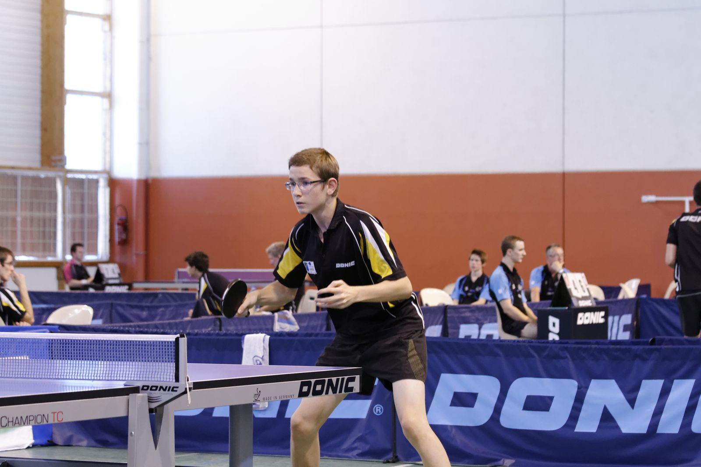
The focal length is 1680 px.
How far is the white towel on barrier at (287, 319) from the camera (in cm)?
1623.1
